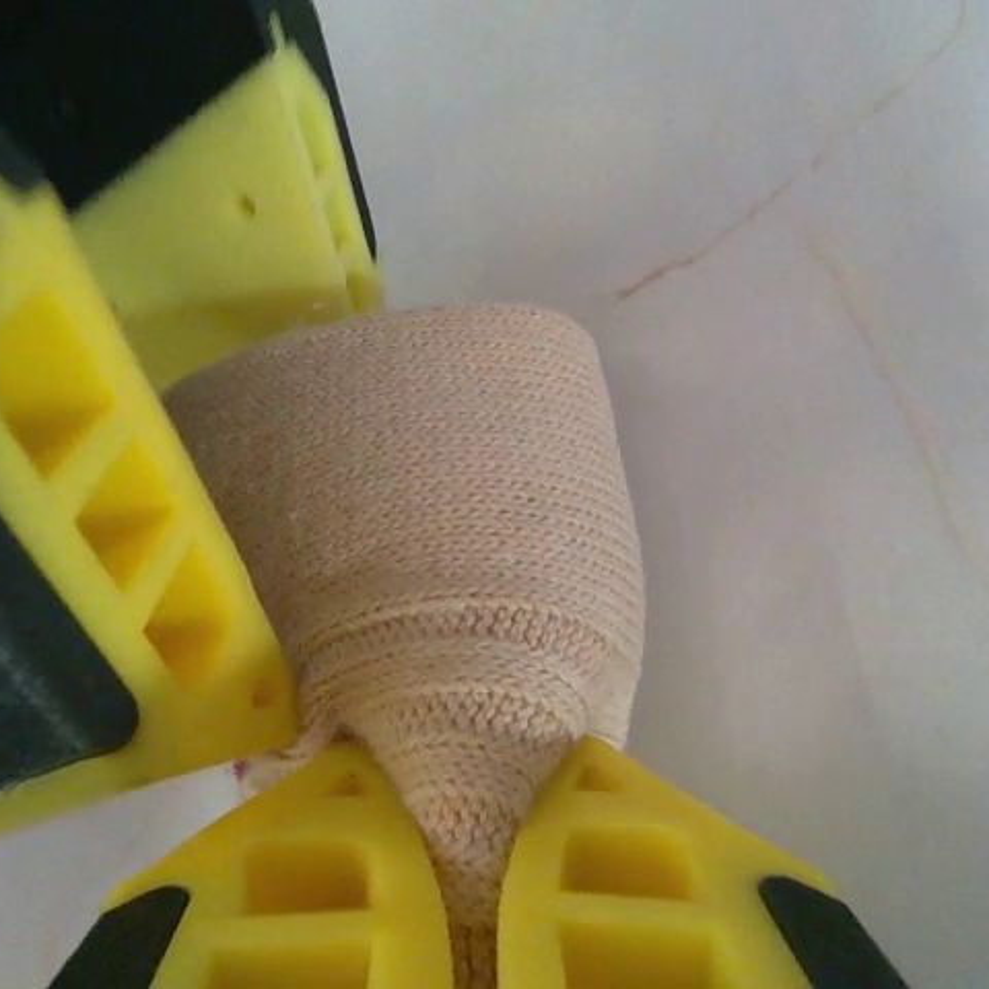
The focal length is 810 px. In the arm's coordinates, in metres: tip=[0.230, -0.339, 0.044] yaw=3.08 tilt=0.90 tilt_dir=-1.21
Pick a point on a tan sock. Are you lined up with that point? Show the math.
Tan sock: pixel (413, 468)
Spot straight below the gripper: (476, 794)
Gap right in the picture ≈ 0.003 m
Gap up in the picture ≈ 0.033 m
Picture right, in the arm's axes = (cos(yaw), sin(yaw)) = (cos(3.08), sin(3.08)) = (-0.998, 0.062)
Picture up, in the arm's axes = (-sin(yaw), cos(yaw)) = (-0.062, -0.998)
Move = gap right · picture right + gap up · picture up = 0.003 · (-0.998, 0.062) + 0.033 · (-0.062, -0.998) = (-0.005, -0.033) m
New position = tip + move = (0.230, -0.339) + (-0.005, -0.033) = (0.225, -0.372) m
Length of the move = √((-0.005)² + (-0.033)²) = 0.033 m
Lined up (within 0.02 m)? 0.033 ≥ 0.02, so no
